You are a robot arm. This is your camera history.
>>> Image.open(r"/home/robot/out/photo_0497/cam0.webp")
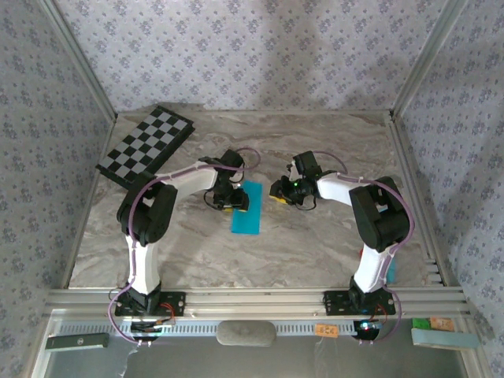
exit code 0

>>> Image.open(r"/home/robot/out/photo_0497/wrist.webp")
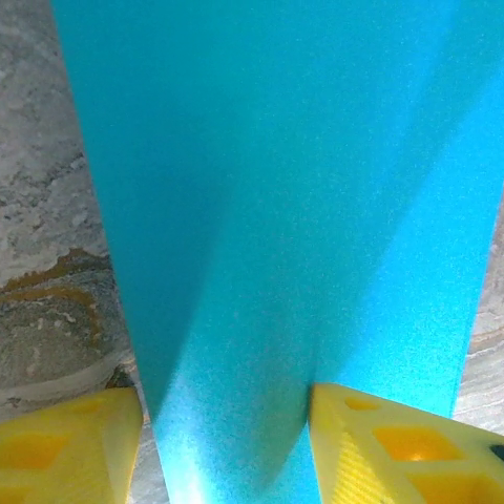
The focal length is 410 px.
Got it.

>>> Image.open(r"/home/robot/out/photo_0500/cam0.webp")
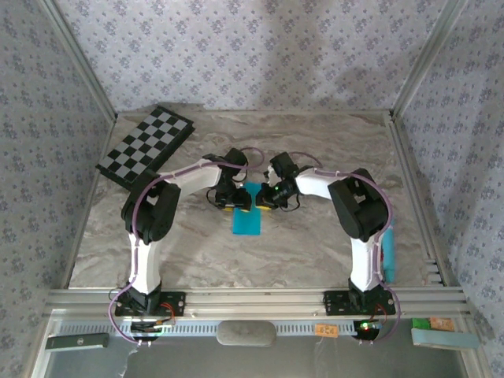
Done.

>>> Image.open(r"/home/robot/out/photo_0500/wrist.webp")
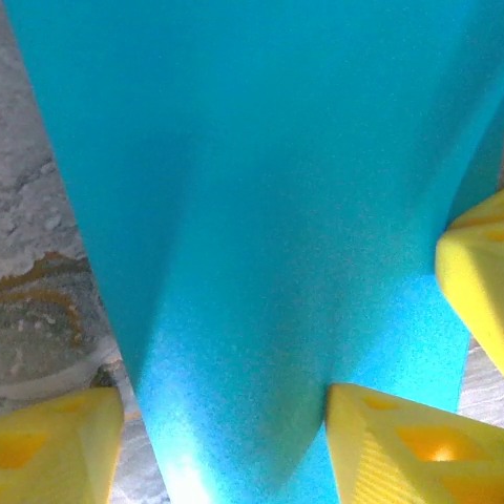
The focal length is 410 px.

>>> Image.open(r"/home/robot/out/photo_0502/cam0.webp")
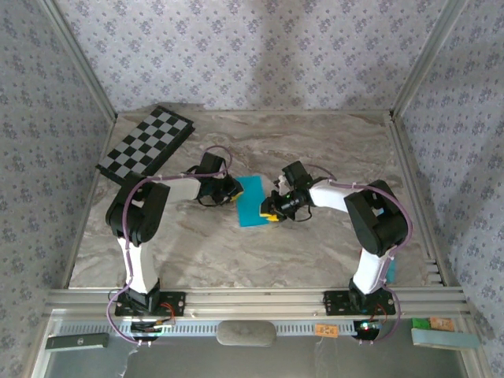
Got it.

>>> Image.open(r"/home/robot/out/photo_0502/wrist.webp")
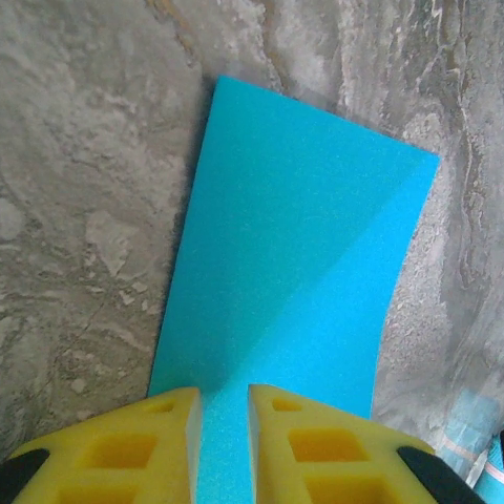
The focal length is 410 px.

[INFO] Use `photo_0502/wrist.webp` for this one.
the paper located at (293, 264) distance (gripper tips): 37mm
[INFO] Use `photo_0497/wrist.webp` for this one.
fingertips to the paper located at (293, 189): 51mm
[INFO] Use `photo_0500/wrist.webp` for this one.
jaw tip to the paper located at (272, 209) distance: 47mm
